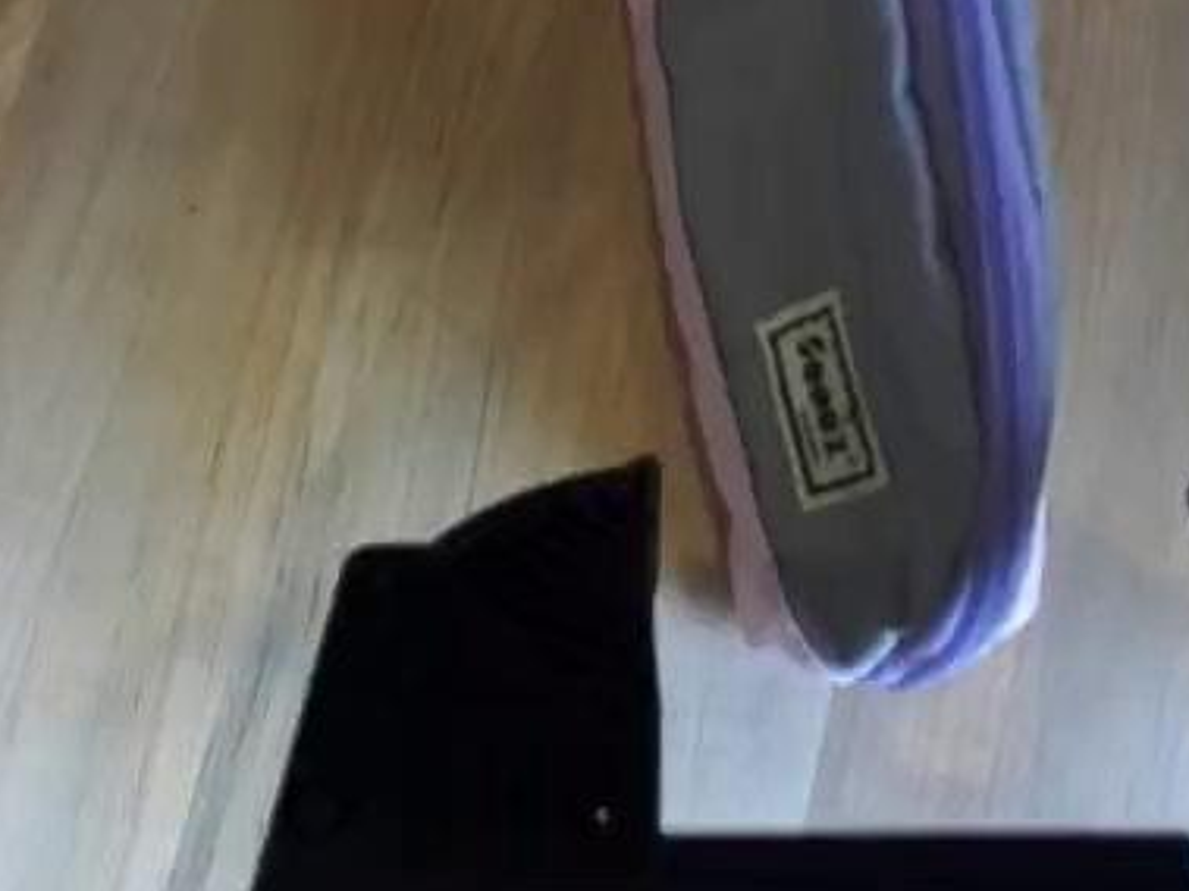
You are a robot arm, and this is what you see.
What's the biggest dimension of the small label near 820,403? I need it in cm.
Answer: about 3.8 cm
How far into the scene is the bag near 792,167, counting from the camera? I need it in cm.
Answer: about 21.2 cm
